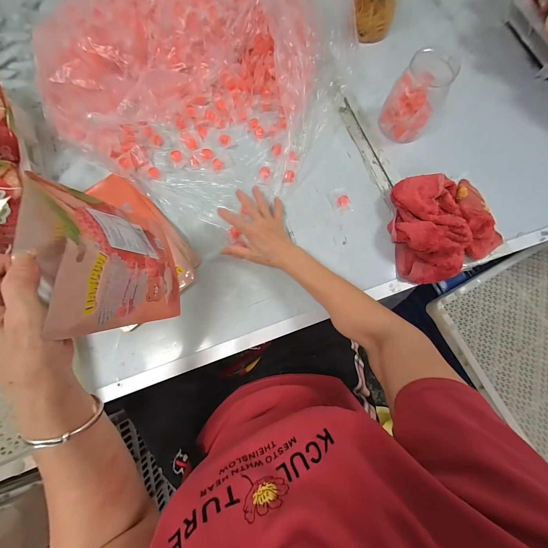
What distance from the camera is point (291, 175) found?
1.666 ft

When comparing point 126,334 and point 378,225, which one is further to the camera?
point 378,225

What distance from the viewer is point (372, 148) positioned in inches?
21.14

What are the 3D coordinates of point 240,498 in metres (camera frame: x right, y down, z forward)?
(-0.029, 0.194, 0.216)

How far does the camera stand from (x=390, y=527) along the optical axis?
0.164 m

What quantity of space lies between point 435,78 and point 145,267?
59.1 centimetres

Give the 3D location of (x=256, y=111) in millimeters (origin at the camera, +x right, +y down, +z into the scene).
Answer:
(-39, -361, 556)

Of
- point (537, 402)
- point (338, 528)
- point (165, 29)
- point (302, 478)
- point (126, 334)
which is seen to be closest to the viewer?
point (338, 528)

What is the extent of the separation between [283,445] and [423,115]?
1.987 ft

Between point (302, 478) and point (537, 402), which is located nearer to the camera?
point (302, 478)

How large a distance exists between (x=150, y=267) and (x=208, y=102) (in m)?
0.414

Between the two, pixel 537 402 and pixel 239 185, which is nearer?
pixel 239 185

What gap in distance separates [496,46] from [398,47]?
245mm

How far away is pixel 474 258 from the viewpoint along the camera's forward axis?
1.503 feet

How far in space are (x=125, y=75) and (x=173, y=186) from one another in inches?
8.47

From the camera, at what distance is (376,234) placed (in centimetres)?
48.9

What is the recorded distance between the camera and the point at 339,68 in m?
0.534

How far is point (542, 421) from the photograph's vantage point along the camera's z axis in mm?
604

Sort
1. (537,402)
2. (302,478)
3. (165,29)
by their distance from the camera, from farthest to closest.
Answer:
1. (537,402)
2. (165,29)
3. (302,478)

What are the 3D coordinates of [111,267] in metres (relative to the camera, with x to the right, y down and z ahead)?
(-0.159, -0.007, 0.243)

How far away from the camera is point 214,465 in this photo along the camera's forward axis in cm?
25.9

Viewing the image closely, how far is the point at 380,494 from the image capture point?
0.182 metres

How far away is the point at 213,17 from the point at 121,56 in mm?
201
